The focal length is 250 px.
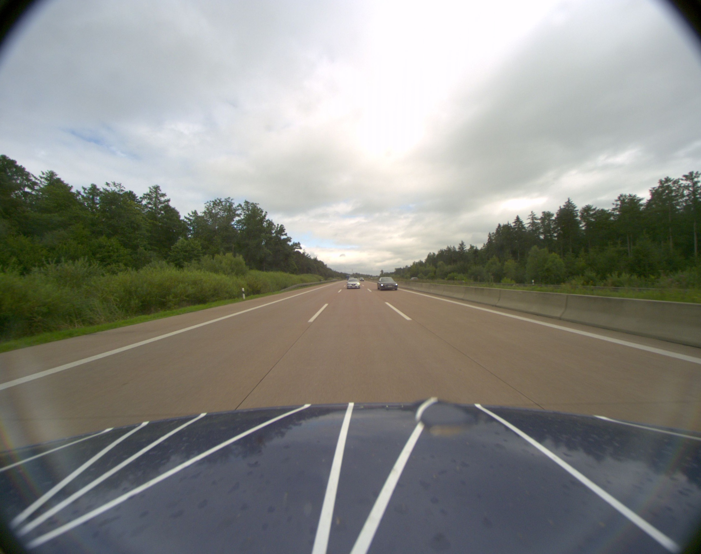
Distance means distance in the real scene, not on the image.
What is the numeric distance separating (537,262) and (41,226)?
105 metres

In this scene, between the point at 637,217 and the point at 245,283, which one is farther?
the point at 637,217

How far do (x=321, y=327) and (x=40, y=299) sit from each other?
36.6 ft

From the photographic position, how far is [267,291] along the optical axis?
3173 centimetres

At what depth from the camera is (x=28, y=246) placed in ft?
106

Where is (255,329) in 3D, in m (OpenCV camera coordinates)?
(-3.29, 1.68, 8.41)

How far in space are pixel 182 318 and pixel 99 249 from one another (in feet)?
151

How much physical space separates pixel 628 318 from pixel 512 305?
14.3 feet

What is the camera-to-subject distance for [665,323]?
5.25 meters

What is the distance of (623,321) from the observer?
6072 millimetres

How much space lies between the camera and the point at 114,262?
41.1 meters

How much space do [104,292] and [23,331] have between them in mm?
6837

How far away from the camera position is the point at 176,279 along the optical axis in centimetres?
1801

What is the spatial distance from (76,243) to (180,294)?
35.4 metres

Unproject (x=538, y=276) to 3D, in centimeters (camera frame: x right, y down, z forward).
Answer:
(4234, -77, 5602)

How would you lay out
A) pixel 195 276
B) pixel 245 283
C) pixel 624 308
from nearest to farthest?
1. pixel 624 308
2. pixel 195 276
3. pixel 245 283

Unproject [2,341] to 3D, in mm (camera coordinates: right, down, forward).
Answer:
(-13000, 2295, 9149)

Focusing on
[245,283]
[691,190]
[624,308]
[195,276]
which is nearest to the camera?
[624,308]

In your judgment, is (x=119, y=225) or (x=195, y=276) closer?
(x=195, y=276)

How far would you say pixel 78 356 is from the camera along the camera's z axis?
19.2 feet

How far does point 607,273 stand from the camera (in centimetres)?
4052

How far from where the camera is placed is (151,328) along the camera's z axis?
362 inches

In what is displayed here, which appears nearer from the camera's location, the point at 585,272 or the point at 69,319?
the point at 69,319
